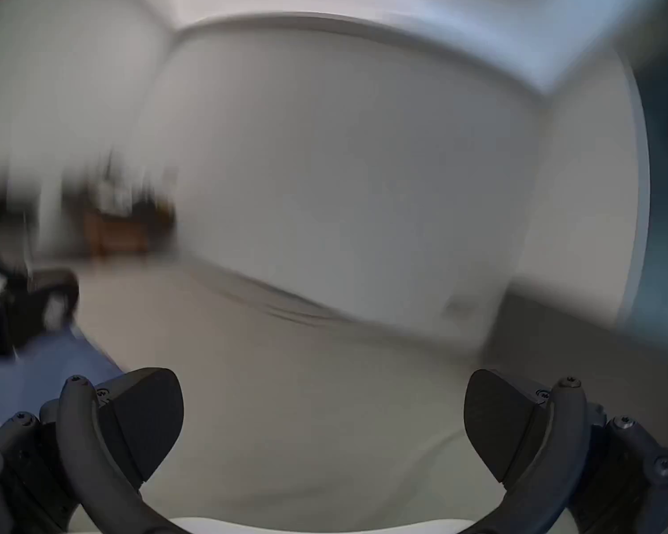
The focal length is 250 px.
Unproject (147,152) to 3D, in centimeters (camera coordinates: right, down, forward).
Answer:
(-164.6, -98.7, 166.1)

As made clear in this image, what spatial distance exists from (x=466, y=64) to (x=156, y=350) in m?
2.19

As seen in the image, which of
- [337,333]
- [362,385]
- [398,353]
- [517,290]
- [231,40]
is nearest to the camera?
[362,385]

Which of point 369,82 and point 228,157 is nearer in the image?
point 369,82

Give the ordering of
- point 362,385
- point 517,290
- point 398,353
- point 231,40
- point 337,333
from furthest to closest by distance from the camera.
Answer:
point 231,40 → point 517,290 → point 337,333 → point 398,353 → point 362,385

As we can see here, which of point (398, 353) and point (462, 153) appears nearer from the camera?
point (398, 353)

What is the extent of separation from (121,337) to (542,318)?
173.9 centimetres

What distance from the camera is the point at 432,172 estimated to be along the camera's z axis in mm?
1298

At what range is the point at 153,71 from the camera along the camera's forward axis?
4.880 feet

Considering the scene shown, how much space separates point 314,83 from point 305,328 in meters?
1.47

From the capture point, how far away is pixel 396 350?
1.04m

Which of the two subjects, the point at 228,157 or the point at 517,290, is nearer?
the point at 517,290

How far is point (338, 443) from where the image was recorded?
0.51 m

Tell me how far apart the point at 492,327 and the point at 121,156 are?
3.25m

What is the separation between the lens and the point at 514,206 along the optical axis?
4.014 feet

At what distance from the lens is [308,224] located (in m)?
1.48

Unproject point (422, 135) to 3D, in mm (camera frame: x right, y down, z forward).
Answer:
(518, -755, 1274)

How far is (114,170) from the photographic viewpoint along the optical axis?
5.230 ft

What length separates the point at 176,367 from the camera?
627 mm

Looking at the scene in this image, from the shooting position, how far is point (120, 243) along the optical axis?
1151mm

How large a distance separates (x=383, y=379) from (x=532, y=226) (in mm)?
1255

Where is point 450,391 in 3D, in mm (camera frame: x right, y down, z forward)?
(406, 437, 754)

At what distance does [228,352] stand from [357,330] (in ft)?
2.01
